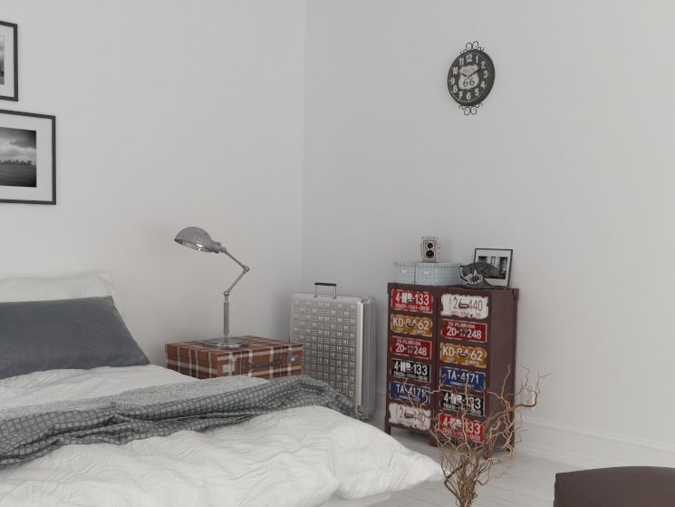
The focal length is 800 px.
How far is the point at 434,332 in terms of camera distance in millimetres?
4624

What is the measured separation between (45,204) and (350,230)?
199 centimetres

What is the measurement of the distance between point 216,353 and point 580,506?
234 cm

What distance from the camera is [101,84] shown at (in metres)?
4.66

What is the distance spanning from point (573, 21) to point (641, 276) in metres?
1.40

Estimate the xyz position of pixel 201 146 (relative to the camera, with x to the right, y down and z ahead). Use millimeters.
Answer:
(-868, -682, 5168)

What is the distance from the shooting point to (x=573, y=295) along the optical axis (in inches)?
170

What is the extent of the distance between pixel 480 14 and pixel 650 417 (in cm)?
245

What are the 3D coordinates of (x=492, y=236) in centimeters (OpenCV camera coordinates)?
(90, -10, 468)

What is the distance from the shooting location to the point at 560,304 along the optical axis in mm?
4376

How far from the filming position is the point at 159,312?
4971 millimetres

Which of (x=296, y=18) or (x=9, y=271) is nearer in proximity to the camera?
(x=9, y=271)

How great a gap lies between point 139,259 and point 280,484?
8.57 ft

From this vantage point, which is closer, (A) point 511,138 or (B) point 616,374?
(B) point 616,374

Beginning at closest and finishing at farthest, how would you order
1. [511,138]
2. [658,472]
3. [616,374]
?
1. [658,472]
2. [616,374]
3. [511,138]

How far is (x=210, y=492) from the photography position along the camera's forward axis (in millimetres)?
2432

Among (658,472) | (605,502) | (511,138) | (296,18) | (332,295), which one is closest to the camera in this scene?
(605,502)

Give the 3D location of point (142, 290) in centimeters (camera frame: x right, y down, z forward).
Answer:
(-118, 23, 488)

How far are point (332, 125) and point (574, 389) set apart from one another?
8.04 ft

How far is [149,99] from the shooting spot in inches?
192

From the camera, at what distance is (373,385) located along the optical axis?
5218mm

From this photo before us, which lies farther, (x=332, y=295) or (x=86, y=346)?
(x=332, y=295)

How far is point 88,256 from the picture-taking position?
15.2 ft
